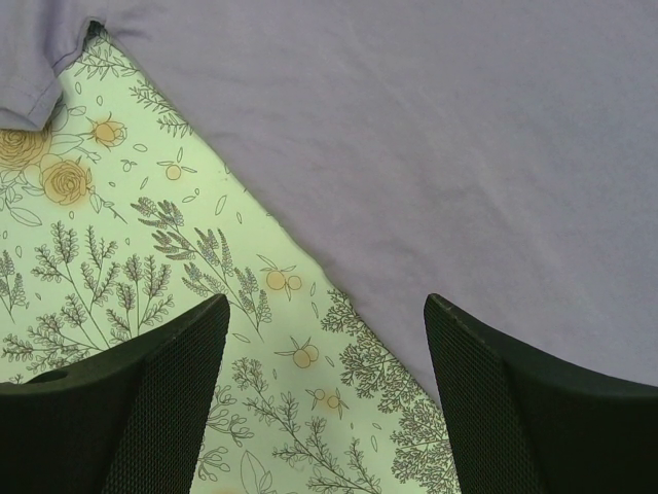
Question: please estimate depth for pixel (x=257, y=432)
Use cm. A rough figure will do.
Answer: 23

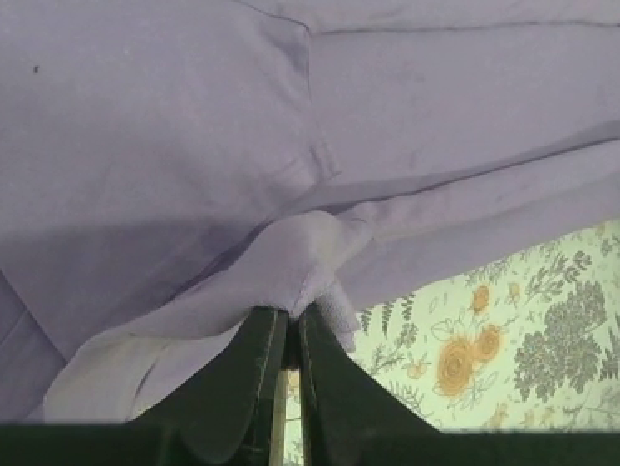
Question: please estimate depth for pixel (x=68, y=193)
Use cm. A rough figure will do.
Answer: 29

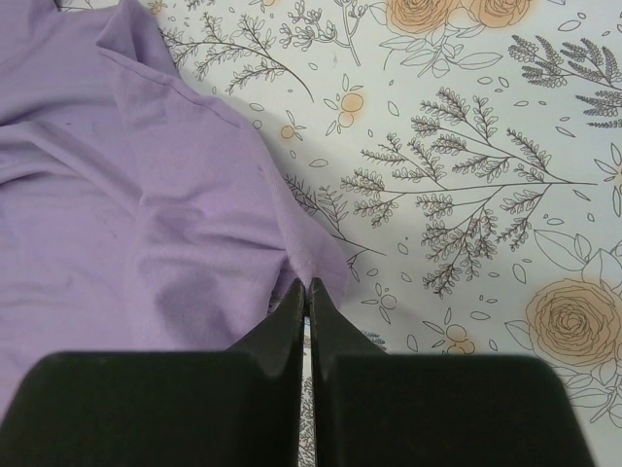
Question: please estimate depth for pixel (x=405, y=273)
Use cm. A rough figure will do.
Answer: 20

